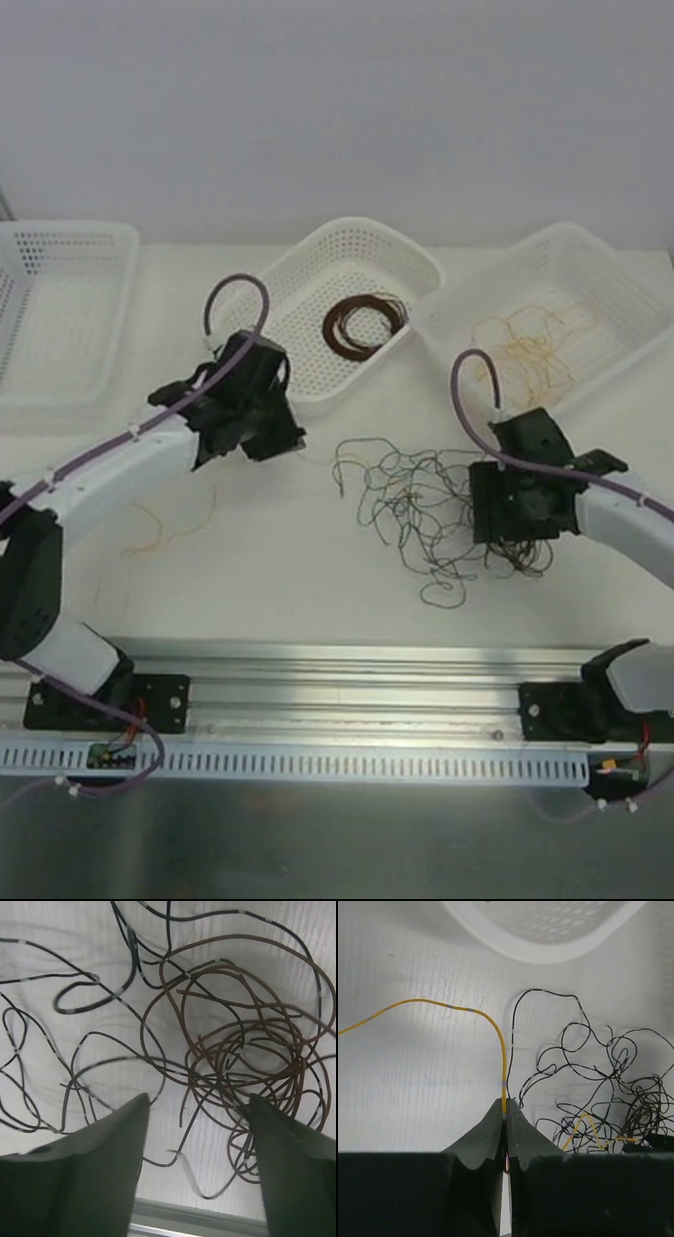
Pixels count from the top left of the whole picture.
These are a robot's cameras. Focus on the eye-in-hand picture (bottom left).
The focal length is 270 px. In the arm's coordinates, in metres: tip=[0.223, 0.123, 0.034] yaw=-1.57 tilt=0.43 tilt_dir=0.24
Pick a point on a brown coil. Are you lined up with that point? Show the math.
Brown coil: at (255, 1048)
Where the gripper would land: (201, 1083)
Gap right in the image ≈ 0.031 m
Gap up in the image ≈ 0.025 m
Image right, in the arm's axes = (cos(yaw), sin(yaw)) = (cos(-1.57), sin(-1.57)) = (0.001, -1.000)
Image up, in the arm's axes = (-sin(yaw), cos(yaw)) = (1.000, 0.001)
Move = gap right × image right + gap up × image up = 0.031 × (0.001, -1.000) + 0.025 × (1.000, 0.001) = (0.025, -0.031) m
Target = tip + move = (0.223, 0.123) + (0.025, -0.031) = (0.248, 0.092) m
Distance to move = √(0.025² + (-0.031)²) = 0.040 m
Lined up (within 0.02 m)? 0.040 ≥ 0.02, so no
